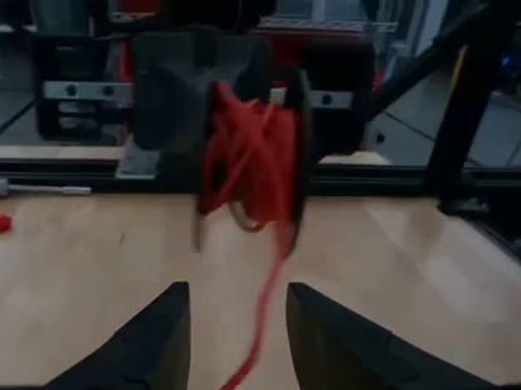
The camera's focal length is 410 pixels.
Q: Along the gripper's pointing direction, would the dark spool at (299, 139) lie beyond a 1.2 centimeters advance?
[A] No [B] Yes
A: B
Q: What direction, left or right, puts the gripper in line with the dark spool at (299, 139)?
[A] right [B] left
A: A
